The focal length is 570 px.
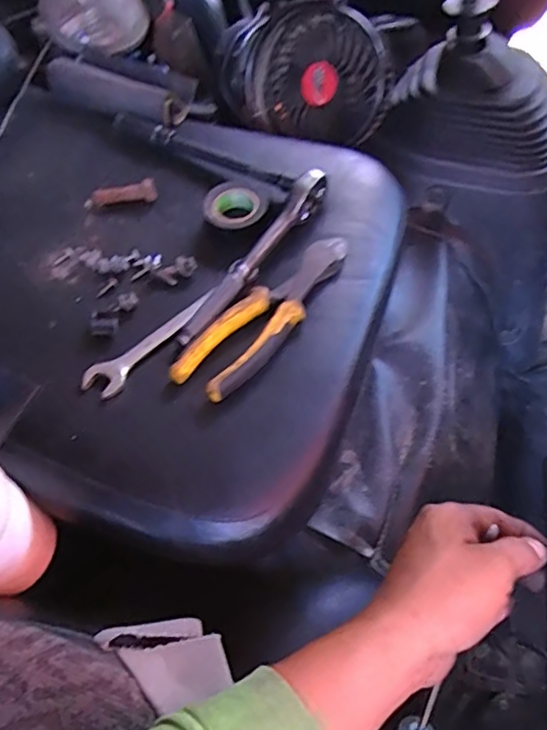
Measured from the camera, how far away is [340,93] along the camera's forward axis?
1.954ft

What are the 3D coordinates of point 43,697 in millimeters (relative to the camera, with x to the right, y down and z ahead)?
(-123, 178, 304)

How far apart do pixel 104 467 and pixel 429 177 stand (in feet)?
1.550

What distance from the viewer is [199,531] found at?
0.361m

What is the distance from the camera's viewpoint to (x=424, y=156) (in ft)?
2.026

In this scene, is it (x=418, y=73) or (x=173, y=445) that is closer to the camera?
(x=173, y=445)

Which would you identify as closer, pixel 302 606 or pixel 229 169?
pixel 302 606

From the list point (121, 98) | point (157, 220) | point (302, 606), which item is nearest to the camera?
point (302, 606)

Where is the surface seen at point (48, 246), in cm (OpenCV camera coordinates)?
(-18.9, -9.9, 47.8)

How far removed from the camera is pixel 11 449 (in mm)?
367

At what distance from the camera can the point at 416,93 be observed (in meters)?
0.601

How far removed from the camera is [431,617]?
0.310m

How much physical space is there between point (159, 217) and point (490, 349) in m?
0.372

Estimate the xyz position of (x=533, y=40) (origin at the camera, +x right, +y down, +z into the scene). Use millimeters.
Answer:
(710, -887, 1553)

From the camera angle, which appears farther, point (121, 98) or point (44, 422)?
point (121, 98)

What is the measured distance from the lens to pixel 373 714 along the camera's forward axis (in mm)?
300

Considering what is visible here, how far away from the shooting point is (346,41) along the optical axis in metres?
0.573

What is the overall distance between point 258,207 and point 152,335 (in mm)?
150

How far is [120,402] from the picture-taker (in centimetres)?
40.1

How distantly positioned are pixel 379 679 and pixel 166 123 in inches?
19.85

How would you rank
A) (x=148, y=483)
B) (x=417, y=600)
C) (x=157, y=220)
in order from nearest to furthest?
(x=417, y=600), (x=148, y=483), (x=157, y=220)

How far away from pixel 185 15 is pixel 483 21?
1.158 ft

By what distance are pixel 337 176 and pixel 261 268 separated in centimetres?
12.4
